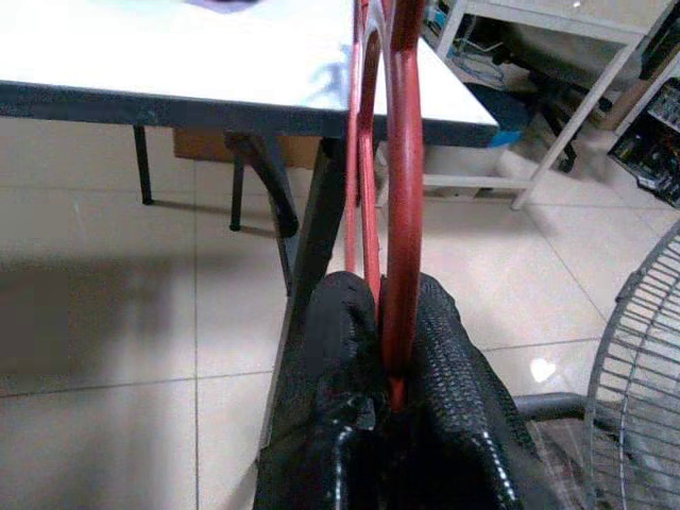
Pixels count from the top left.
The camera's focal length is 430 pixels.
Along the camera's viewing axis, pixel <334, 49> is 0.266 meters out.
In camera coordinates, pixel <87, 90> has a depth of 0.186 meters.
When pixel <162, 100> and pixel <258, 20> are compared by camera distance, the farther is pixel <258, 20>.
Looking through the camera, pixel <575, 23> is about 0.994 meters away.
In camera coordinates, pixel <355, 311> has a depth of 0.069 meters.
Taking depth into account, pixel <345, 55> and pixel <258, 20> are 0.062 meters apart.
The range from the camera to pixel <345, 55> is 0.264 meters.
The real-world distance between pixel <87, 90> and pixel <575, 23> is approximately 1.149 meters.
